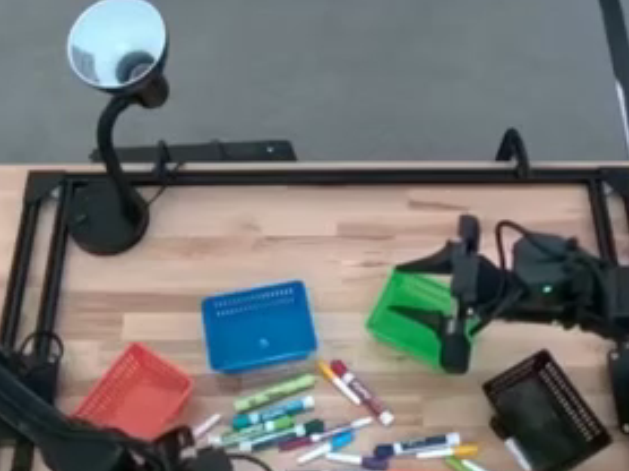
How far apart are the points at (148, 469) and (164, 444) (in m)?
0.145
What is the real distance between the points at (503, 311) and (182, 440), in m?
0.420
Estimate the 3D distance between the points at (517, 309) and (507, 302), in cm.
1.4
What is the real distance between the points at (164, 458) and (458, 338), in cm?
39.3
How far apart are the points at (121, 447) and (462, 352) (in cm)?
38.3
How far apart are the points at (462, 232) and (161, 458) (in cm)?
46.3
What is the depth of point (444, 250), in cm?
85.0
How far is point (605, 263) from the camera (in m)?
0.798
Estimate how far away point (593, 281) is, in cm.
79.7
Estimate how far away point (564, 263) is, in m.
0.732
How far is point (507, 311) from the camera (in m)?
0.810
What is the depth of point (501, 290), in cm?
81.6
